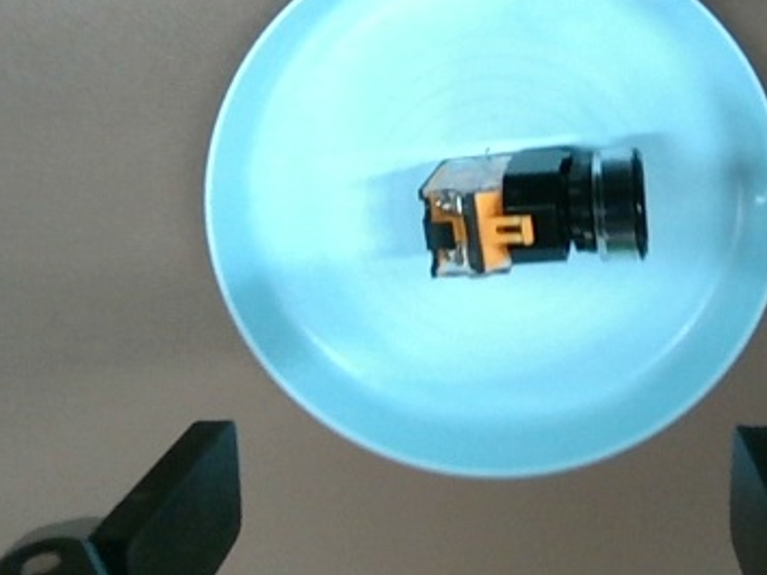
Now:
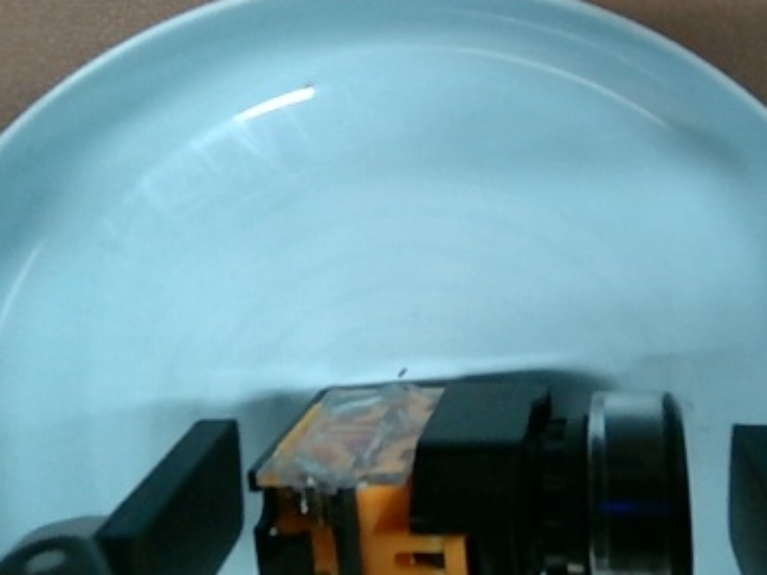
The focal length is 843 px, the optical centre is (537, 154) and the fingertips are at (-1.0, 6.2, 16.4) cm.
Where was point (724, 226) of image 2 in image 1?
[666, 56]
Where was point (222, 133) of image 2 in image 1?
[378, 17]
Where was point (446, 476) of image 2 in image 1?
[519, 189]
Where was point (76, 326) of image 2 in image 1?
[305, 128]
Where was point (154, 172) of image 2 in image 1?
[342, 40]
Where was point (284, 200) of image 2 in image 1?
[416, 54]
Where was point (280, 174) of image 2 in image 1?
[412, 39]
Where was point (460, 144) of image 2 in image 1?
[514, 17]
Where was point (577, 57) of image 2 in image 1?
out of view
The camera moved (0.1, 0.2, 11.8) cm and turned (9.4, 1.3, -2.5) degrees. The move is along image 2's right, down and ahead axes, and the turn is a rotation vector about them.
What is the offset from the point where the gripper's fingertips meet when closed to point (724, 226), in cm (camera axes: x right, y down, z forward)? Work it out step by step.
Match in image 1: (666, 56)
Lens distortion: small
Without the rotation = (666, 56) rotated by (-9.4, -1.3, 2.5) degrees = (647, 200)
Shift in x = 647 - 724 = -77 px
Pixels from centre = 647 - 537 = 110 px
Depth = (focal length * move right - pixels from centre * move ahead) / shift = (843 * 0.1 - 110 * 11.8) / (-77) = (84.3 - 1298) / (-77) = -1213.7 / (-77) = 15.8 cm
Right of the camera = (x - centre x) * depth / focal length = (724 - 537) * 15.8 / 843 = 3.5 cm
Down from the camera = (y - centre y) * depth / focal length = (226 - 154) * 15.8 / 843 = 1.3 cm
From the fingertips = (right, down, depth) - fingertips = (3.5, 1.3, 15.8) - (-1.0, 6.2, 16.4) = (4.5, -4.9, -0.6) cm
If I closed now, would that point be between the fingertips? no
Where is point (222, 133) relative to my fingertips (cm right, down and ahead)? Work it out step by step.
Match in image 1: (378, 17)
Lens distortion: small
Without the rotation = (378, 17) rotated by (-9.4, -1.3, 2.5) degrees = (363, 149)
Shift in x = 363 - 222 = 141 px
Pixels from centre = 363 - 537 = -174 px
Depth = (focal length * move right - pixels from centre * move ahead) / shift = (843 * 0.1 - (-174) * 11.8) / 141 = (84.3 - (-2053.2)) / 141 = 2137.5 / 141 = 15.2 cm
Right of the camera = (x - centre x) * depth / focal length = (222 - 537) * 15.2 / 843 = -5.7 cm
Down from the camera = (y - centre y) * depth / focal length = (133 - 154) * 15.2 / 843 = -0.4 cm
From the fingertips = (right, down, depth) - fingertips = (-5.7, -0.4, 15.2) - (-1.0, 6.2, 16.4) = (-4.7, -6.6, -1.2) cm
If I closed now, would that point be between the fingertips? no
